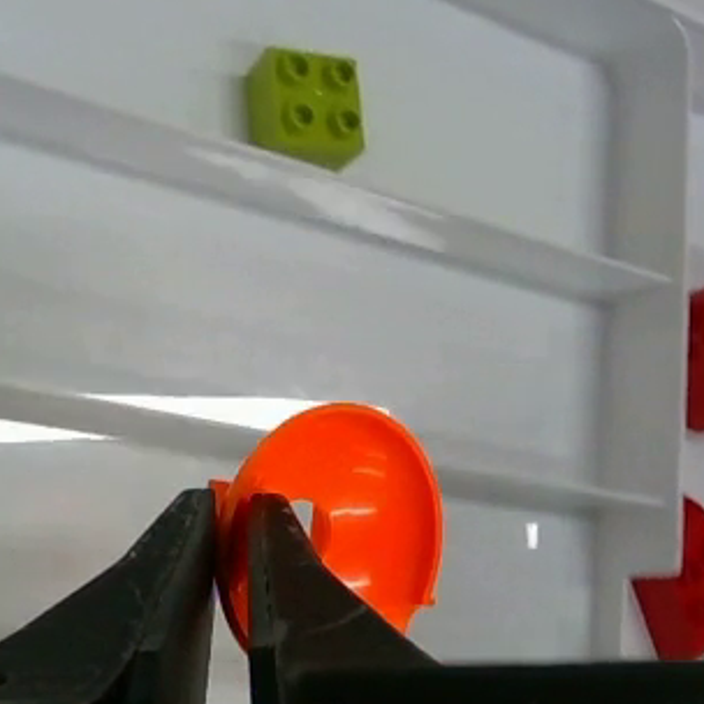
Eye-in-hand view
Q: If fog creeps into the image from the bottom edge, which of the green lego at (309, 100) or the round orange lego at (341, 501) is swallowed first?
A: the round orange lego
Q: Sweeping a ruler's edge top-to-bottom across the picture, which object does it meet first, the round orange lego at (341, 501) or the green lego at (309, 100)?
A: the green lego
